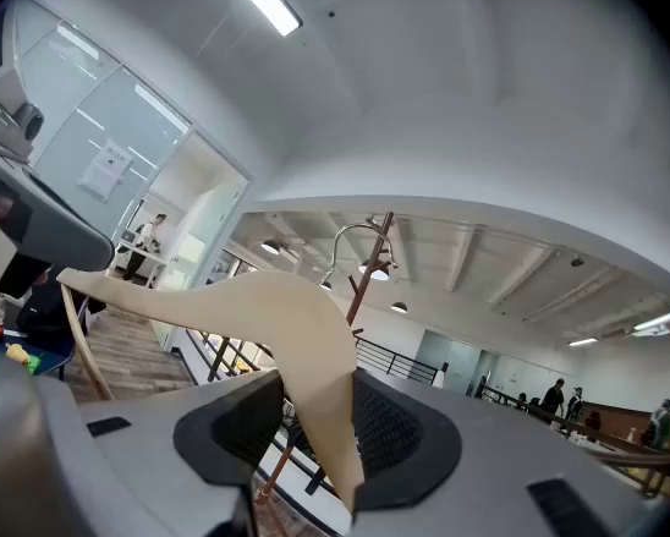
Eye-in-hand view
checking depth order, the point at (287, 323) or the rack @ (373, 263) nearer the camera?
Options: the rack @ (373, 263) | the point at (287, 323)
the point at (287, 323)
I'm trying to tell which is farther from the camera, the point at (418, 356) or the point at (176, 310).
Options: the point at (418, 356) | the point at (176, 310)
the point at (418, 356)
Please tell me the depth of the point at (305, 377) as seen from the camera.
Options: 6 cm | 10 cm
10 cm
Is the point at (401, 354) or is the point at (341, 164) the farther one from the camera?
Options: the point at (401, 354) | the point at (341, 164)
the point at (401, 354)
Let me know the depth of the point at (463, 195).
Options: 114 cm | 35 cm | 63 cm | 206 cm
114 cm
